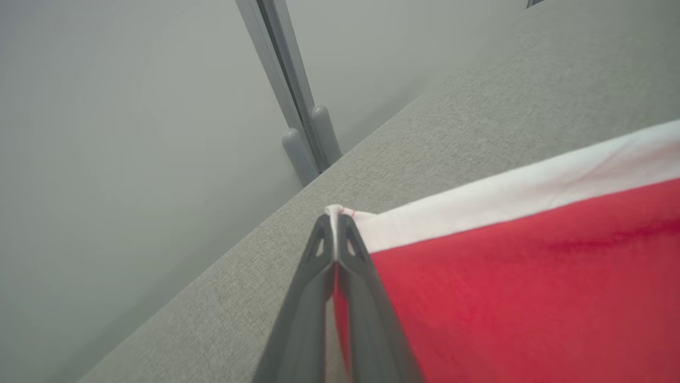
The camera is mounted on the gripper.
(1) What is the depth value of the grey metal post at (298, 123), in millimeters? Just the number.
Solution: 484
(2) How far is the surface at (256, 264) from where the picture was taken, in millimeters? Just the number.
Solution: 179
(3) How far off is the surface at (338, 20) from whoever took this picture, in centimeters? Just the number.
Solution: 43.4
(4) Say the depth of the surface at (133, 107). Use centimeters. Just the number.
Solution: 29.1
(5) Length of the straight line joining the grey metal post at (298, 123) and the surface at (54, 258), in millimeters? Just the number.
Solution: 385
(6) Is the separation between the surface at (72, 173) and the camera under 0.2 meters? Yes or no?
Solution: no
